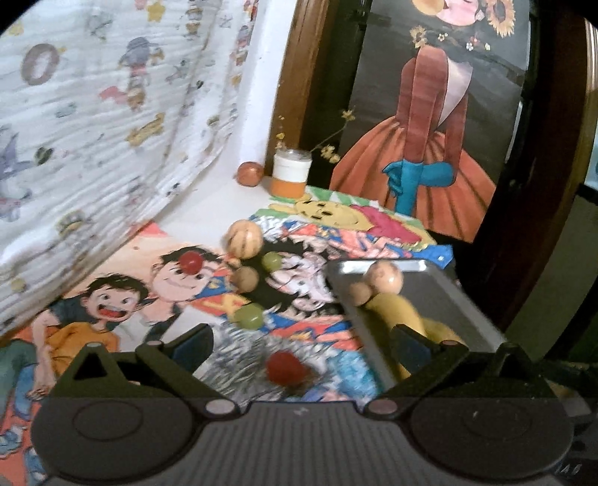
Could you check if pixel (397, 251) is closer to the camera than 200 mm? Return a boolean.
False
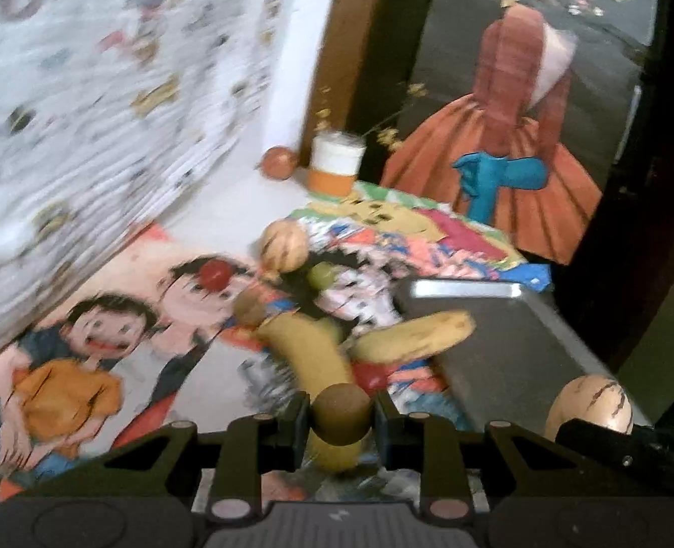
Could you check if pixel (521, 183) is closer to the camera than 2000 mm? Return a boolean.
True
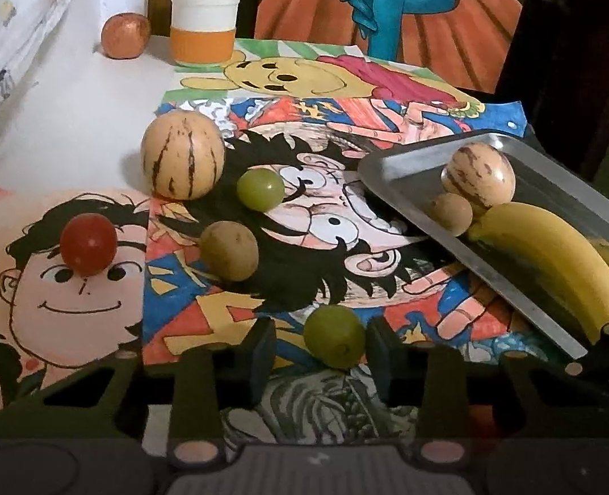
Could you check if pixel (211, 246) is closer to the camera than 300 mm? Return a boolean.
True
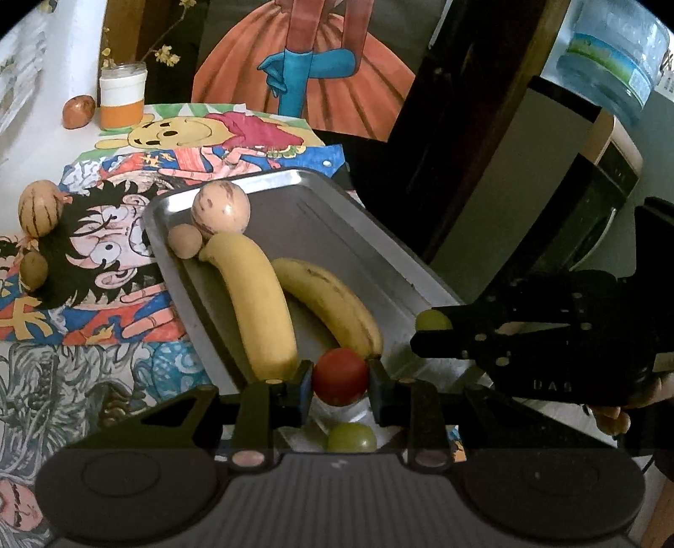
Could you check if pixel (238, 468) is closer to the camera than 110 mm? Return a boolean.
True
